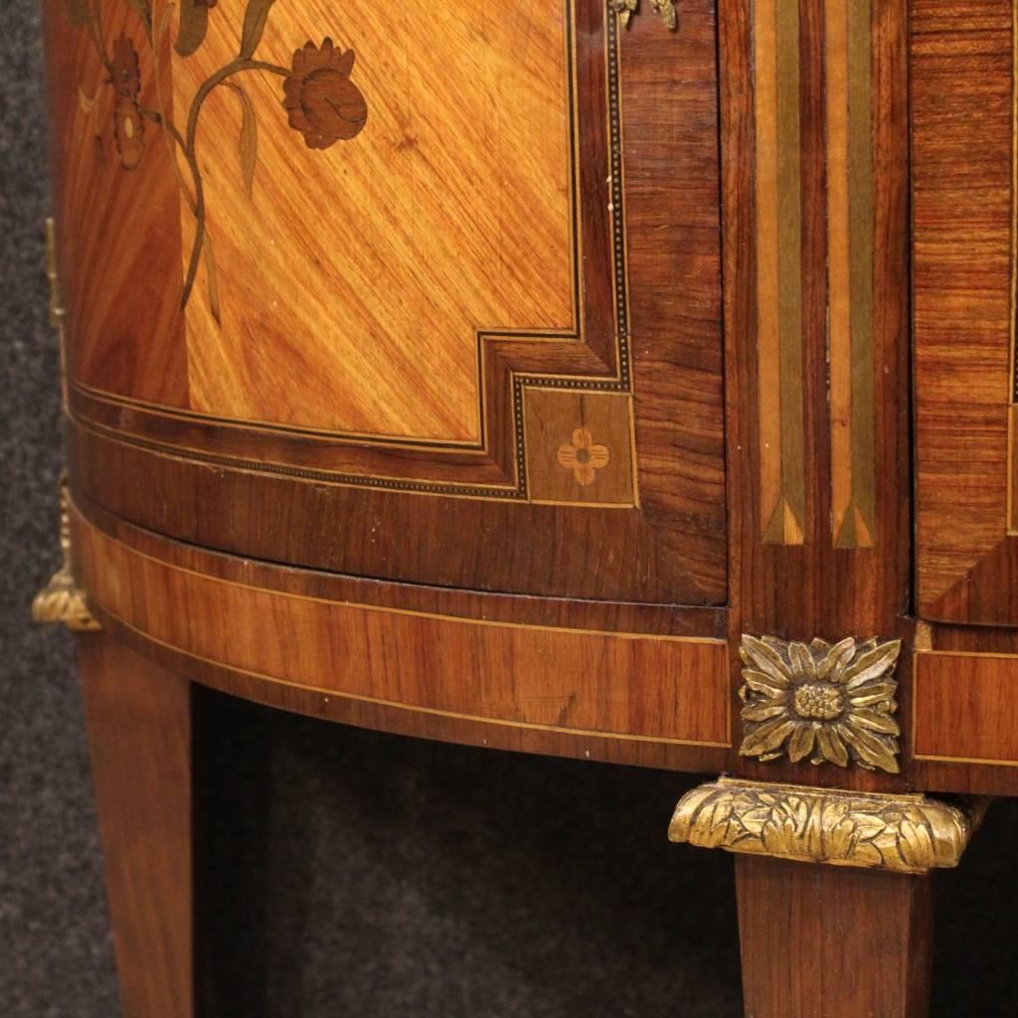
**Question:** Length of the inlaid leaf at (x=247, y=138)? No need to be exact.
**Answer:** around 0.04 m

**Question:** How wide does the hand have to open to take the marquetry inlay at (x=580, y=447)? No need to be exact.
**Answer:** around 0.04 m

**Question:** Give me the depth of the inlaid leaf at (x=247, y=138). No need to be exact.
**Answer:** around 0.94 m

